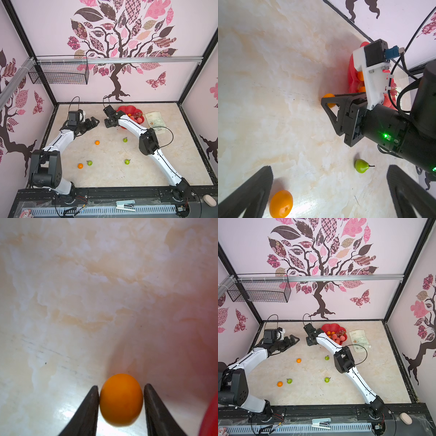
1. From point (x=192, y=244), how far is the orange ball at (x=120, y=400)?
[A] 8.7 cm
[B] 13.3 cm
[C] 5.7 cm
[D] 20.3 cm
[B] 13.3 cm
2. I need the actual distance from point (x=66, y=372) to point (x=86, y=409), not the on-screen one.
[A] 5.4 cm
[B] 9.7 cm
[A] 5.4 cm
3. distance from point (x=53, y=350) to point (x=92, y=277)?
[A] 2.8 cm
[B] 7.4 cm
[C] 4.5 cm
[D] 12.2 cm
[B] 7.4 cm
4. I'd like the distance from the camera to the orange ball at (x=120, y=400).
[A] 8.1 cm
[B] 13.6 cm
[A] 8.1 cm
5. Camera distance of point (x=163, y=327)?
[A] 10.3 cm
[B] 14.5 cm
[A] 10.3 cm
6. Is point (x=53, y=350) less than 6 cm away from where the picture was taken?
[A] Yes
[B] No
[B] No
